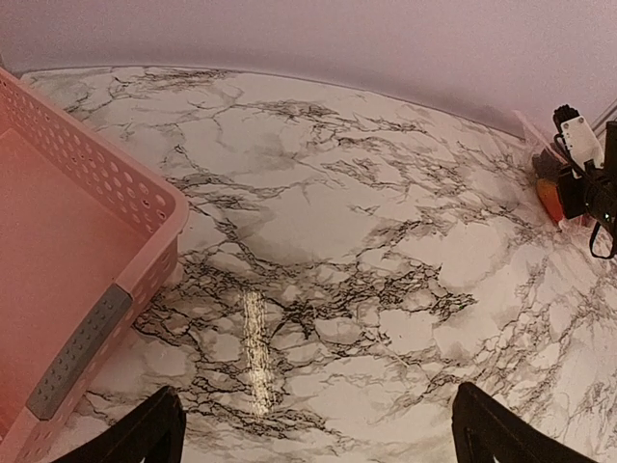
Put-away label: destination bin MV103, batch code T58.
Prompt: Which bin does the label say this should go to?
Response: It should go to bin MV103.

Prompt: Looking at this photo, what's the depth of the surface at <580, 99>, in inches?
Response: The depth is 19.8 inches.

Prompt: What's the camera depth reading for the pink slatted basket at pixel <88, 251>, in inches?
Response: Roughly 8.5 inches from the viewpoint.

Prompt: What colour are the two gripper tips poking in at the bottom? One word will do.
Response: Black

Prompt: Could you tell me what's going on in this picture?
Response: A marble-patterned surface with dark veins fills most of the view, with part of a pink plastic basket on the left and a pale speckled strip lying near the middle. At the right edge there is a cluster of black, white and orange items around something clear. Two dark gripper tips show at the bottom.

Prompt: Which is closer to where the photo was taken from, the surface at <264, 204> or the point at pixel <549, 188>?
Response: I'd say the surface at <264, 204>.

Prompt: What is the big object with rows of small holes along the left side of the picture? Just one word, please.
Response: Basket

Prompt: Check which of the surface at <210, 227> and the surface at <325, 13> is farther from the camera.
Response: I'd go with the surface at <325, 13>.

